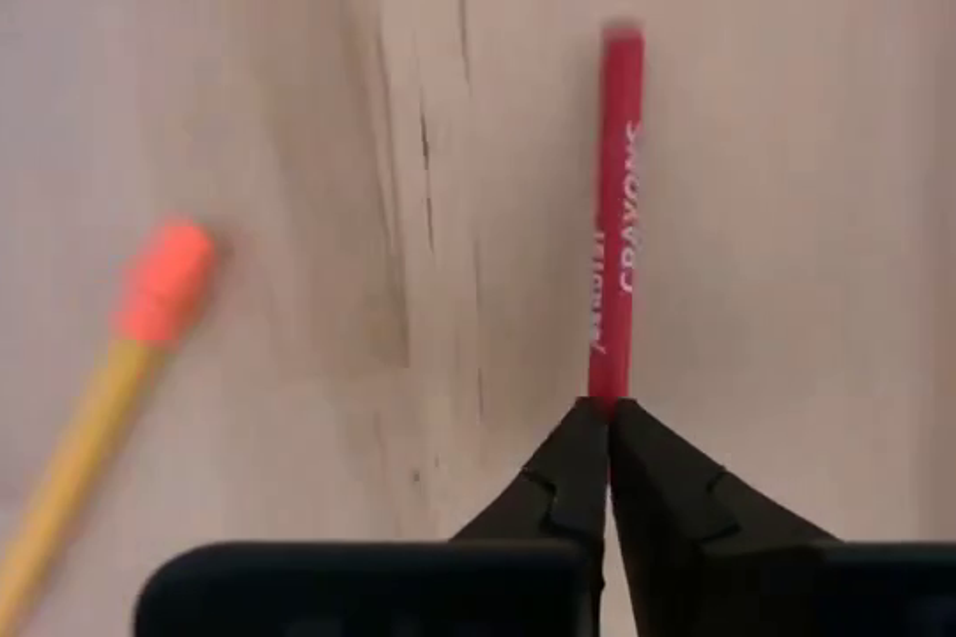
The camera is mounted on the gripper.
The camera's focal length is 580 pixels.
**distance left right from fingers to the yellow marker-like stick (centimetres)? Reply in plain English.**
Should be 8.7 centimeters left.

**Vertically, in the tool's frame, how far is it from the tool tip's line to the pencil seen at (x=622, y=64) (centimetres)? Reply in plain English.**
Approximately 6.3 centimeters up.

**tcp to the yellow marker-like stick along the approach axis, how far
(Unit: centimetres) Reply in plain English.**
1.5 centimeters.

**If the hand keeps moving straight where it points, how far until the fingertips are level with the pencil seen at (x=622, y=64) (centimetres)? Reply in plain English.**
The pencil seen at (x=622, y=64): 2.4 centimeters.

**Determine, in the wrist camera frame, whether the TCP must shift up or down to point straight at the yellow marker-like stick. Reply in plain English.**
Up.

